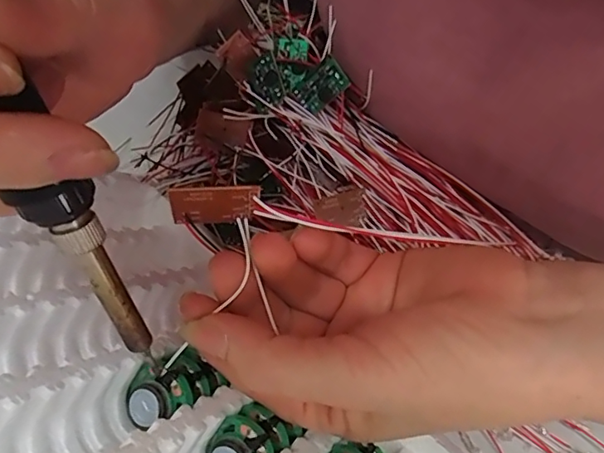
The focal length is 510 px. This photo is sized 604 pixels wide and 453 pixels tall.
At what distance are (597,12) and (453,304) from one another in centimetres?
11.4

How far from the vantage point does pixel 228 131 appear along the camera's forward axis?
0.276 meters

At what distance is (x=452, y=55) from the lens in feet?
0.706

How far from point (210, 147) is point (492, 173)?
0.146 metres

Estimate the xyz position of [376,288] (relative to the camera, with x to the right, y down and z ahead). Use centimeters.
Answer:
(3.0, 2.5, 20.6)

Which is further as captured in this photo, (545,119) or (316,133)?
(316,133)

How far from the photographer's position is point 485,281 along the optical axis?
170 mm

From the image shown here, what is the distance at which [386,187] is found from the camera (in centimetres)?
26.8

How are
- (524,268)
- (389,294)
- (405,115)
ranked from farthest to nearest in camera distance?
(405,115) → (389,294) → (524,268)

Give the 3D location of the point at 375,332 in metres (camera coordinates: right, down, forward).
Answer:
(0.023, 0.033, 0.159)

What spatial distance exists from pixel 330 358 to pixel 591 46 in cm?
14.5

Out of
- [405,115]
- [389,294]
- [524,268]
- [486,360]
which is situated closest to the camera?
[486,360]

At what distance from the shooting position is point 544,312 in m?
0.160

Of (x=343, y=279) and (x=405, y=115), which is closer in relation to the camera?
(x=343, y=279)

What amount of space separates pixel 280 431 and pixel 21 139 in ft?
0.427

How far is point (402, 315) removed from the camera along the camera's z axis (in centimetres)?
16.3

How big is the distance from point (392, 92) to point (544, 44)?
0.073 meters

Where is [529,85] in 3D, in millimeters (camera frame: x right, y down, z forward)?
(92, -57, 202)

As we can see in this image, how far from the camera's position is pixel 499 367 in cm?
14.9

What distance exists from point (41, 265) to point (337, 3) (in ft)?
0.574

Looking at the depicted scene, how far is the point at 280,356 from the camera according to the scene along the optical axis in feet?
0.521

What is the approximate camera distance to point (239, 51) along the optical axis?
0.904 ft
